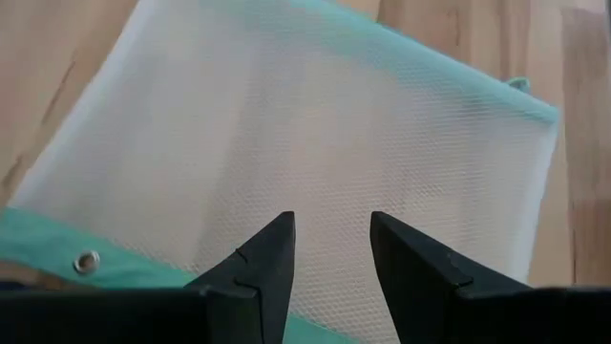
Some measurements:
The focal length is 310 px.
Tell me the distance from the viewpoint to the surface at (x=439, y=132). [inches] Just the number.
9.7
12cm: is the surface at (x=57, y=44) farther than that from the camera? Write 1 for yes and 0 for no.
1
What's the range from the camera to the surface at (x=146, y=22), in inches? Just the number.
9.5
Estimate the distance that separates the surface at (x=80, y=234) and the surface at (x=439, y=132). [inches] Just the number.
10.4
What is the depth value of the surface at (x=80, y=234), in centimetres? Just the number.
19.2
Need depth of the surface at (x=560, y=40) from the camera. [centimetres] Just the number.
28.7
